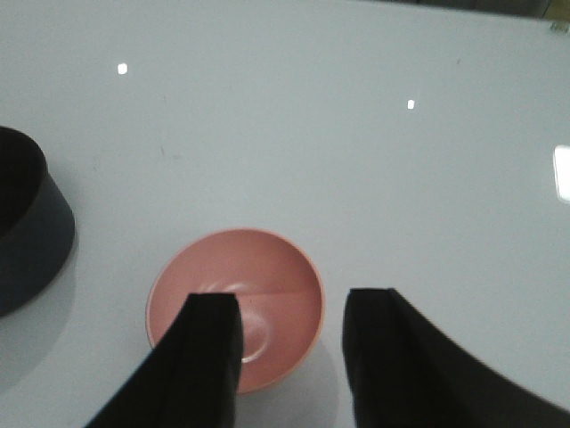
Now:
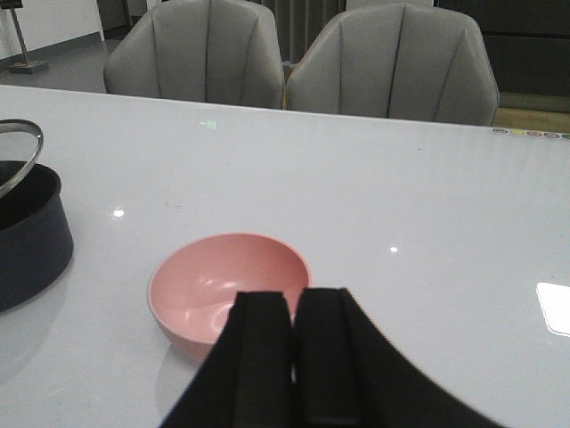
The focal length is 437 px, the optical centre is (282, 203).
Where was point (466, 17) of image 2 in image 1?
out of view
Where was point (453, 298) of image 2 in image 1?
[478, 287]
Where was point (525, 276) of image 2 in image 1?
[559, 257]
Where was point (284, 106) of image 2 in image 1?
out of view
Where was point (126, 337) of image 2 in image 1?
[132, 340]
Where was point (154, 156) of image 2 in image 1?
[143, 80]
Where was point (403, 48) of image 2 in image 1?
out of view
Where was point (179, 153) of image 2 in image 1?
[172, 75]
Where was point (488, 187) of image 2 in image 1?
[530, 125]
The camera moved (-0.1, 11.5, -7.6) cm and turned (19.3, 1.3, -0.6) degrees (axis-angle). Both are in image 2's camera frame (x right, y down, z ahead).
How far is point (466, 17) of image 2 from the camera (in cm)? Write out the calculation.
Match in image 1: out of view, so can't triangulate
Estimated depth ~ 102.6 cm
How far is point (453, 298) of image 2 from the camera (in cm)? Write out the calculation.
Match in image 1: (478, 287)
Lens distortion: small
Corrected for the turn = (478, 287) rotated by (-19.3, -1.3, 0.6) degrees = (490, 458)
Disparity in y = 458 - 298 = 160 px
Pixels from centre = 458 - 203 = 255 px
Depth = (focal length * move down - pixels from centre * move ahead) / disparity = (437 * 11.5 - 255 * (-7.6)) / 160 = (5025.5 - (-1938)) / 160 = 6963.5 / 160 = 43.5 cm
